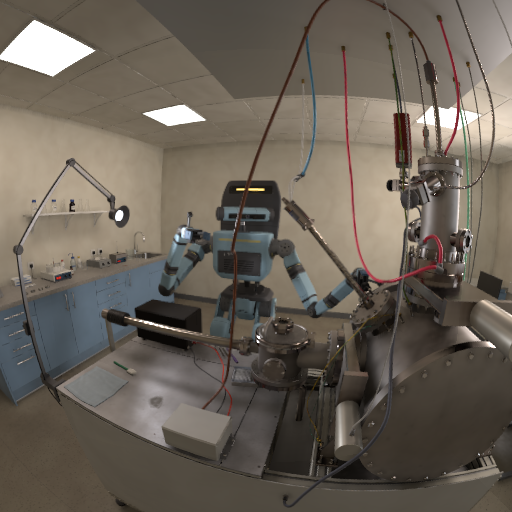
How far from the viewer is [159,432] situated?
64.7 cm

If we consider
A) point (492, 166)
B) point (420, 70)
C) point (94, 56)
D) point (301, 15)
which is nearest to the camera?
point (301, 15)

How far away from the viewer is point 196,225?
4.312m

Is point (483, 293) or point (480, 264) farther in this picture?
point (480, 264)

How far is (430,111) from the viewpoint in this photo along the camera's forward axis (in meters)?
1.900

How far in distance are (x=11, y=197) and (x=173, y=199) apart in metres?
2.805

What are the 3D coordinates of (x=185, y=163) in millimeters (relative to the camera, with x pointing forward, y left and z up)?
(4199, 1203, 1579)

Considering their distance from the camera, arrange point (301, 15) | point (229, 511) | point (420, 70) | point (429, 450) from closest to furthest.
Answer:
point (429, 450) → point (229, 511) → point (301, 15) → point (420, 70)

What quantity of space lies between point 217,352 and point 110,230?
294.6cm

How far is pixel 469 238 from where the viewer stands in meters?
0.583

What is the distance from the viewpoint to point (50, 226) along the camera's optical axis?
230.7 centimetres

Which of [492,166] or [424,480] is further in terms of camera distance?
[492,166]

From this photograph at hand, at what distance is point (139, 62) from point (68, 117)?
5.004 feet

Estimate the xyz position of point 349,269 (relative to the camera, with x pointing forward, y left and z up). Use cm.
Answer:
(377.5, -140.1, -20.2)

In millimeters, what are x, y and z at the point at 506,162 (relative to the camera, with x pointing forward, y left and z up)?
(2576, -3888, 1451)

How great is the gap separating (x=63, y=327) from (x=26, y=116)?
7.247ft

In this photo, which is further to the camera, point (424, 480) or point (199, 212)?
point (199, 212)

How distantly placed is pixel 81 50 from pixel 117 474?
2.395 metres

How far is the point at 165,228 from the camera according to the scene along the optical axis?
4482 millimetres

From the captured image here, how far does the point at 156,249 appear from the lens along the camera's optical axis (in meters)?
4.437

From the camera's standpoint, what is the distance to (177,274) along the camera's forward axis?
158.6 cm

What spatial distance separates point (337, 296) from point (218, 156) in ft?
11.191

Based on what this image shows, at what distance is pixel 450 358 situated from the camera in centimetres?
40.2
